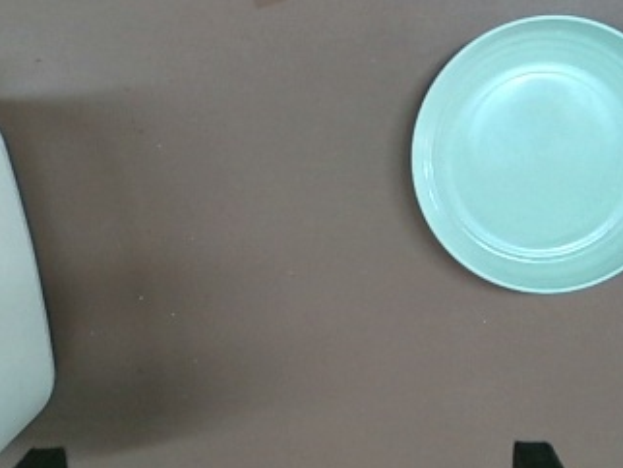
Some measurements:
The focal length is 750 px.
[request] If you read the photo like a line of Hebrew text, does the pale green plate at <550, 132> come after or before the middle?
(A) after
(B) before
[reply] B
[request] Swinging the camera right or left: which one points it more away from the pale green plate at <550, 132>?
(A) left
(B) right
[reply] A
